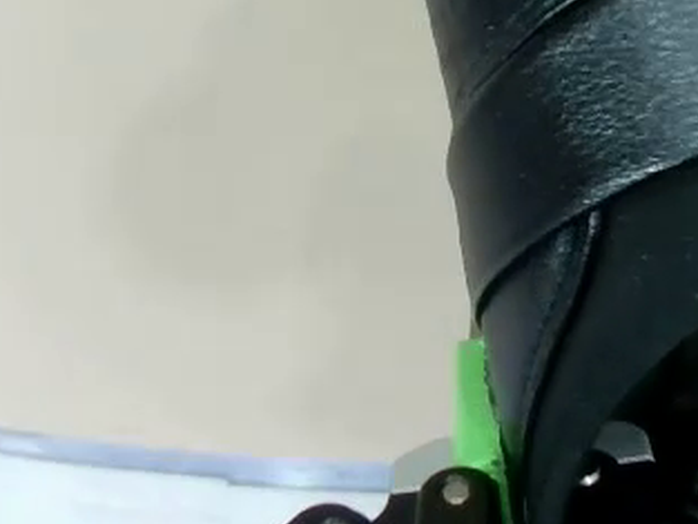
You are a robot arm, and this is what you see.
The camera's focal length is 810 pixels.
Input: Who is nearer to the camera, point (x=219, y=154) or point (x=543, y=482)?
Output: Point (x=543, y=482)
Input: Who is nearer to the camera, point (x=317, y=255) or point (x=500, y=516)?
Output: Point (x=500, y=516)
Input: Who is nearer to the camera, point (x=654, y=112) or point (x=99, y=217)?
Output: Point (x=654, y=112)
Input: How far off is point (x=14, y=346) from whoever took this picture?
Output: Around 16.4 in
